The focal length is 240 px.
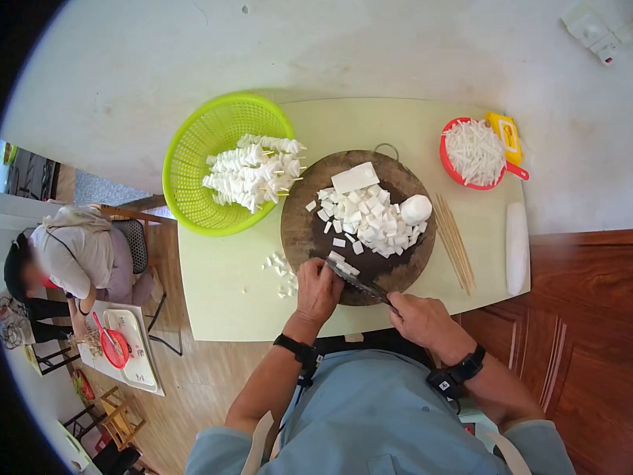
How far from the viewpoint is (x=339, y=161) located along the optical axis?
505mm

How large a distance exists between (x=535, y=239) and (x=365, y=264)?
1.701ft

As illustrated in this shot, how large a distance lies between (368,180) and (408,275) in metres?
0.223

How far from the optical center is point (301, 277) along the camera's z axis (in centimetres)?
46.4

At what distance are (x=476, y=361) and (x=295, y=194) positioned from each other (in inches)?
18.31

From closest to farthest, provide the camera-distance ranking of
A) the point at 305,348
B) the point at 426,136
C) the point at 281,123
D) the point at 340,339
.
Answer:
the point at 305,348
the point at 281,123
the point at 426,136
the point at 340,339

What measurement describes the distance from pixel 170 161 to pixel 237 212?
0.681 feet

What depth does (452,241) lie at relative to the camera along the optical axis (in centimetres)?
52.5

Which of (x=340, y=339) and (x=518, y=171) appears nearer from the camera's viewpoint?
(x=518, y=171)

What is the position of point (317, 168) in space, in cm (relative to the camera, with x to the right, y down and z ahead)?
(0.0, -14.7, 50.9)

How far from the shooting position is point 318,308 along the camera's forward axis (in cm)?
43.6

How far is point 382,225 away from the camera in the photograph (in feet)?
1.496

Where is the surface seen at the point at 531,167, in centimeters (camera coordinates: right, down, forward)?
(59.7, -20.3, 46.6)

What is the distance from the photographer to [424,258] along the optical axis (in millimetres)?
496

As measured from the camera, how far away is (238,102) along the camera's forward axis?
0.479 meters

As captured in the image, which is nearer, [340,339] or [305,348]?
[305,348]

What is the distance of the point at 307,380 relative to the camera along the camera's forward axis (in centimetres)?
41.5

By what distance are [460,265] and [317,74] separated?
0.566 meters

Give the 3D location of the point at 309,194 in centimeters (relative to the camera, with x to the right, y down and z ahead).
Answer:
(-1.5, -9.0, 50.5)

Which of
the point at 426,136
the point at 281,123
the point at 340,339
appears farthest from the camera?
the point at 340,339

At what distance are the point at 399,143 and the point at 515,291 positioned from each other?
500 millimetres

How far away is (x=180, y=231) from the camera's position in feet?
1.809
